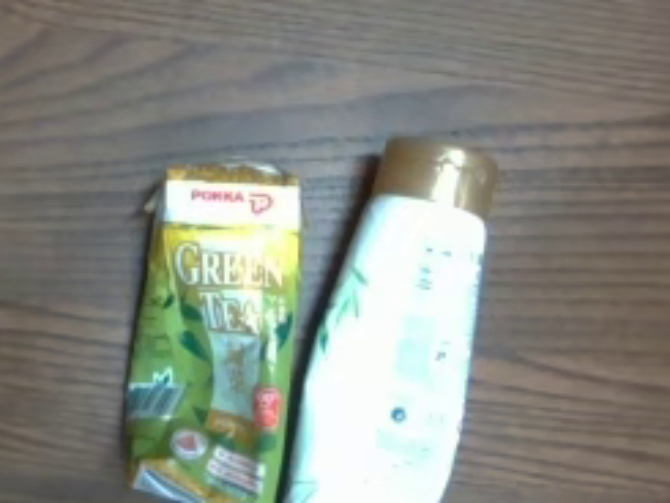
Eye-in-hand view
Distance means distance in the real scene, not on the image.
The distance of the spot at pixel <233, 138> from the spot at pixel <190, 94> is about 0.027 meters.
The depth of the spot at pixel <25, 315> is 0.362 meters.
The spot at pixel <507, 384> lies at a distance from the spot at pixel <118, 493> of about 0.176 meters.
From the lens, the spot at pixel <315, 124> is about 0.399 meters away.
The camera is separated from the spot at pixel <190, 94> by 0.388 meters.
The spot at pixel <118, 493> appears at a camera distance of 0.363 meters.
